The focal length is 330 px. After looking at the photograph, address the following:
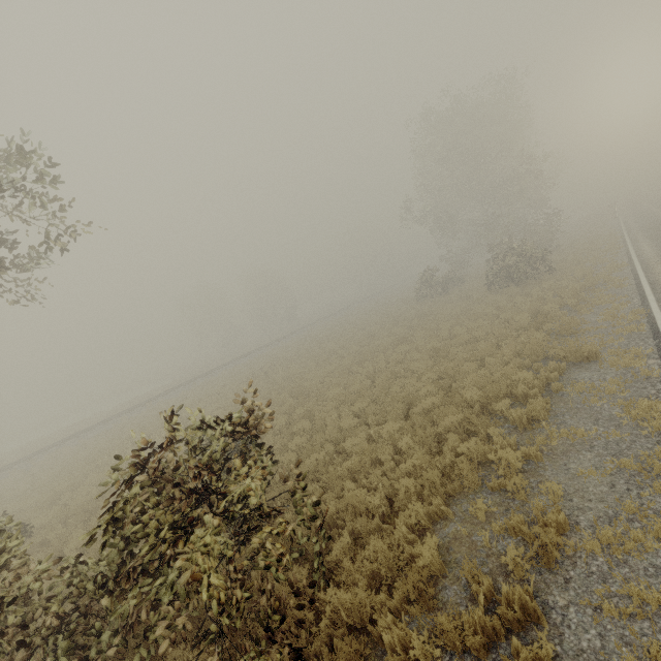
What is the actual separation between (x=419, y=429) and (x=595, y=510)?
152 inches

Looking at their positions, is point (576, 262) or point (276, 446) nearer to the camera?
point (276, 446)

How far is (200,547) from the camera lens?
3.87 metres

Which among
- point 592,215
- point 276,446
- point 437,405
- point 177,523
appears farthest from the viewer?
point 592,215

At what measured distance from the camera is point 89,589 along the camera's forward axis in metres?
5.34

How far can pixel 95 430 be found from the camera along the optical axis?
1113 inches

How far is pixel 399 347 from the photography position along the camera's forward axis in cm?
1741

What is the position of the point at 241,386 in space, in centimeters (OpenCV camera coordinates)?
(-638, 402, 2359)

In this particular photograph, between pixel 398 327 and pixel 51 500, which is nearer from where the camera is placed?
pixel 51 500

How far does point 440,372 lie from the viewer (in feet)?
40.7

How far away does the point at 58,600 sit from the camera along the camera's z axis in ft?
16.8

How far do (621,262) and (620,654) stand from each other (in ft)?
72.1

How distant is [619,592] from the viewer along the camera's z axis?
3938 millimetres

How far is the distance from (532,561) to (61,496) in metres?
18.2

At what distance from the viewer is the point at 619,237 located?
26.7 meters

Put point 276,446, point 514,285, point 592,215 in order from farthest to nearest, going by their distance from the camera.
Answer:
1. point 592,215
2. point 514,285
3. point 276,446

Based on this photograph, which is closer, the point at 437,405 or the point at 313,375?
the point at 437,405

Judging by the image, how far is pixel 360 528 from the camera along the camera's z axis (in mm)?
6445

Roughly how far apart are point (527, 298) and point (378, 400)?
10656 millimetres

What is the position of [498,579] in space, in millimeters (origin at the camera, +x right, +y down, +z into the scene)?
(2343, 3482, 4613)

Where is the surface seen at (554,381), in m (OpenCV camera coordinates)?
(6.18, 1.41, 9.13)
